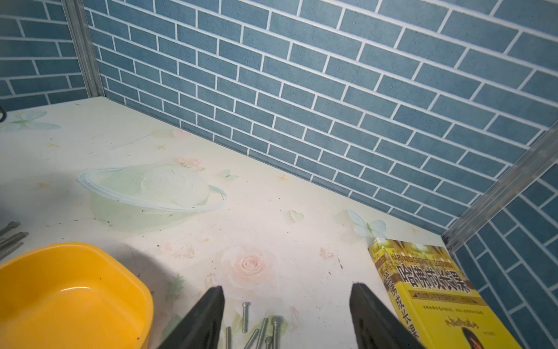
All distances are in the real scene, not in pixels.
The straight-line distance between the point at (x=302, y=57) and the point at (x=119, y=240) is 0.504 m.
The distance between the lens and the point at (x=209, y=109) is 0.610 m.
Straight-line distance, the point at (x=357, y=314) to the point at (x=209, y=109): 0.640 m.
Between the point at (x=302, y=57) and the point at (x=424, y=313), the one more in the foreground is the point at (x=424, y=313).
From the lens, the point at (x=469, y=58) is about 0.383 m away.
